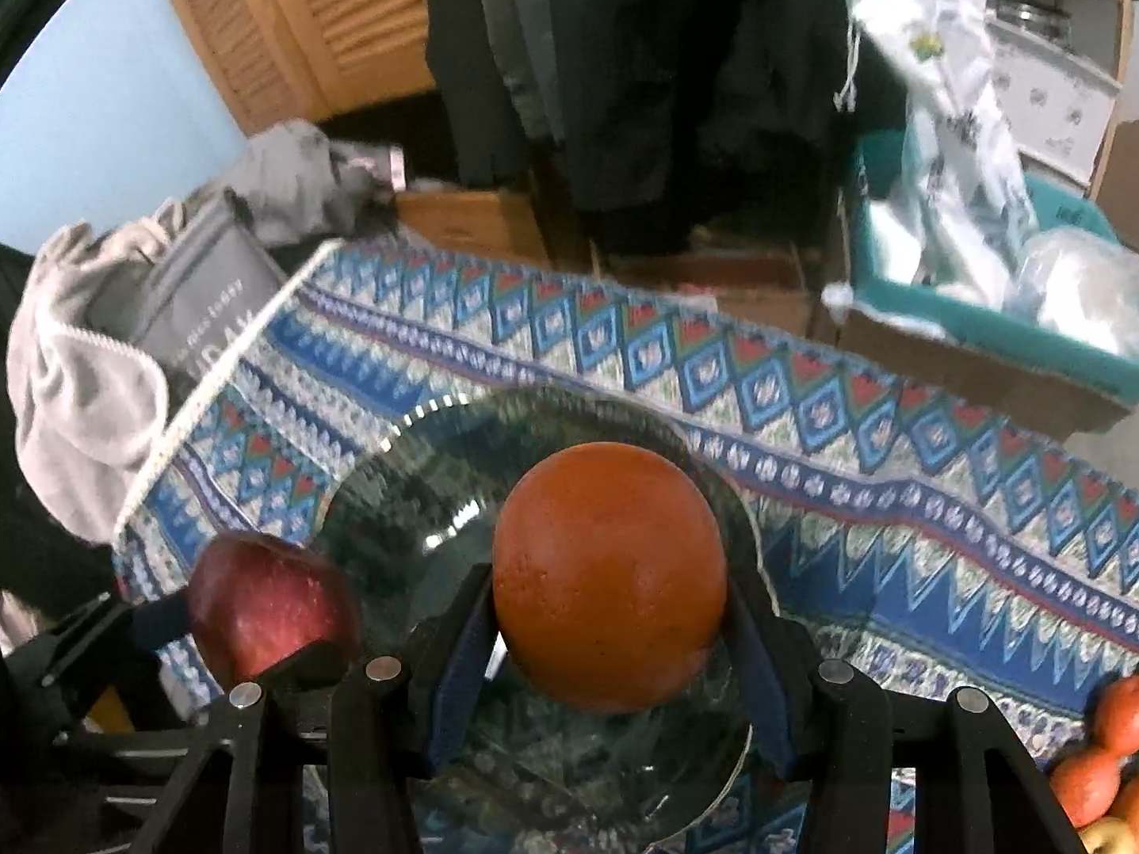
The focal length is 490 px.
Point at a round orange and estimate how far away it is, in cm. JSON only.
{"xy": [608, 576], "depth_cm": 9.1}
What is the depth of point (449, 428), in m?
0.264
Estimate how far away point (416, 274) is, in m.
0.368
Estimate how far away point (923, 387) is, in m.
0.232
